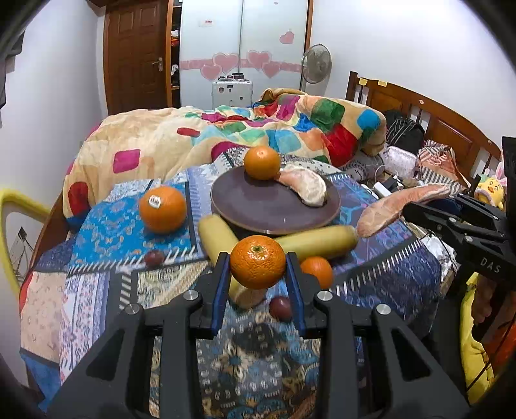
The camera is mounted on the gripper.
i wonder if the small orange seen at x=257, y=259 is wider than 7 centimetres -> Nope.
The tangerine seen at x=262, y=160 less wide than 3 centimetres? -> Nope.
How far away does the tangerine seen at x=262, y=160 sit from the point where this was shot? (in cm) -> 32.1 centimetres.
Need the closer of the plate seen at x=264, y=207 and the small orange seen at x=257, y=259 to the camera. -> The small orange.
